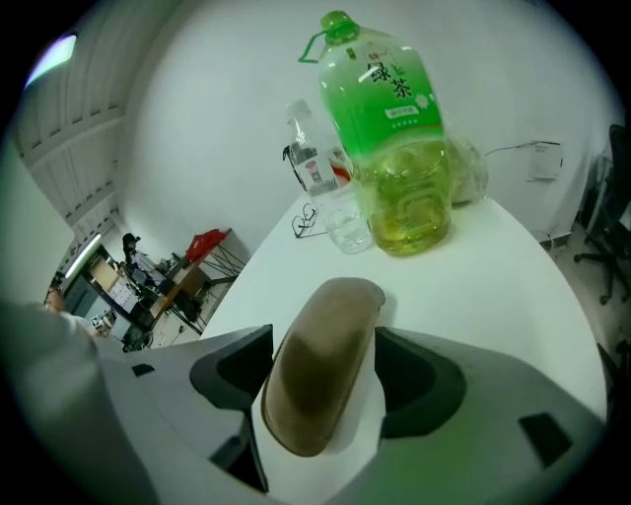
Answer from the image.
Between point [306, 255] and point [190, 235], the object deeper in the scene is point [190, 235].
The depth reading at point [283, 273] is 12 inches.
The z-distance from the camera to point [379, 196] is 6 inches.
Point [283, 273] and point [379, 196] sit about 9 inches from each other.
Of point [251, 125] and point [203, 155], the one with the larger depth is point [203, 155].
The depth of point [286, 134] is 28 inches.
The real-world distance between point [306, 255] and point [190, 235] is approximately 82 inches.
